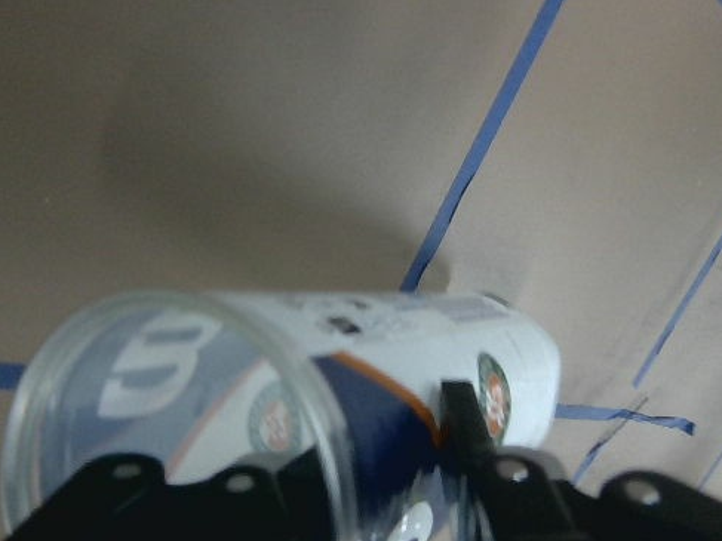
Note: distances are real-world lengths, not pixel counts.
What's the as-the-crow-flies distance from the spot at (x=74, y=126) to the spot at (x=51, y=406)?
8.5 cm
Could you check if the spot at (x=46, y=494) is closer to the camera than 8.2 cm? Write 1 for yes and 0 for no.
0
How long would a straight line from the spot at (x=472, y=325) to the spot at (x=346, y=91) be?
9.5 cm
